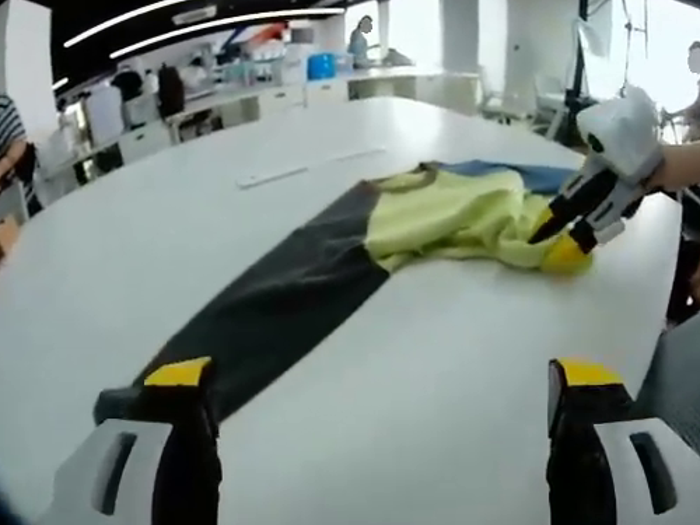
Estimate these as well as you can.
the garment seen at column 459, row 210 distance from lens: 0.307 meters
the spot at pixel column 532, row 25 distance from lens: 2.632 meters
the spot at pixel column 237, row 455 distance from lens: 0.167 meters
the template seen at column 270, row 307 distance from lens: 0.266 meters
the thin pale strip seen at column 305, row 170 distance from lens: 0.512 meters
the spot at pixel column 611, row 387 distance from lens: 0.061 meters
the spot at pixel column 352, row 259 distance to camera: 0.301 meters
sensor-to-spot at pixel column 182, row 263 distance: 0.327 meters
